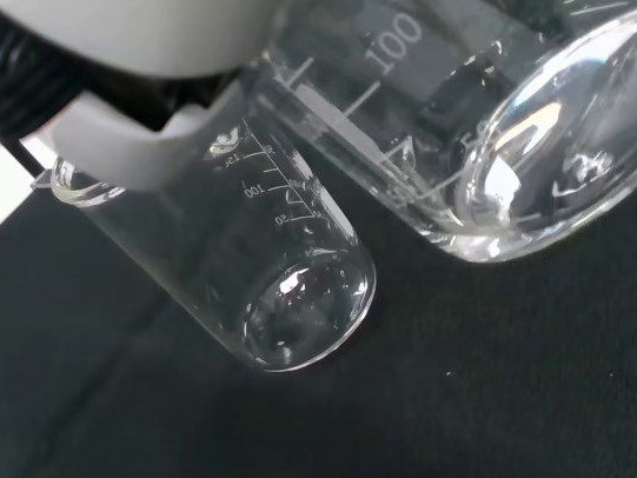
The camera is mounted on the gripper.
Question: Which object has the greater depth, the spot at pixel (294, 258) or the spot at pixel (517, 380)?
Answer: spot at pixel (294, 258)

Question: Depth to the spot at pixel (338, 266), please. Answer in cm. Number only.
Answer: 25.4

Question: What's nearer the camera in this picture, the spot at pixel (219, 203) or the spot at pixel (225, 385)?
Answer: spot at pixel (219, 203)

